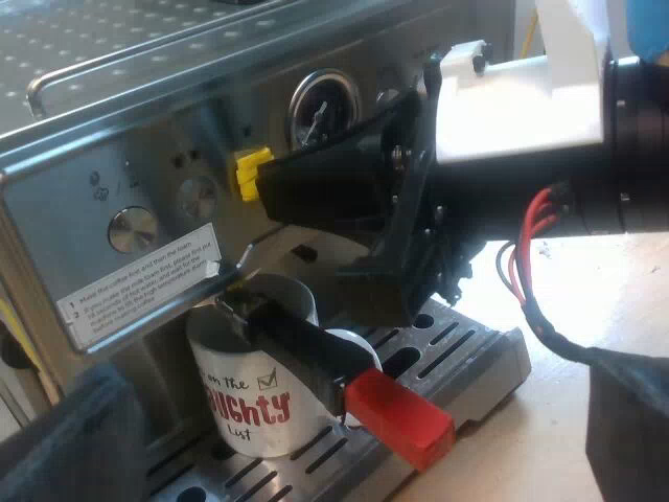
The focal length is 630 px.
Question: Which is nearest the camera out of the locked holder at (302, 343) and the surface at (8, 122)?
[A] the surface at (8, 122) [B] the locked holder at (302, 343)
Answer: A

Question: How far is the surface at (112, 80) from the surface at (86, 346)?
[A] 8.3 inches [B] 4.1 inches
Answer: B

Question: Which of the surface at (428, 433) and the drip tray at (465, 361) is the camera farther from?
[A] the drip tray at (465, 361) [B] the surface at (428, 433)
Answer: A

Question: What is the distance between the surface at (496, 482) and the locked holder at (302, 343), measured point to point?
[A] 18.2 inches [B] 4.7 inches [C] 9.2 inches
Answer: C

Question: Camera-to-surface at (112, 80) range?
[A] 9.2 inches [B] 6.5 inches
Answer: A

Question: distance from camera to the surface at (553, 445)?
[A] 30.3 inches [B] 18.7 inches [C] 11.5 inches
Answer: B

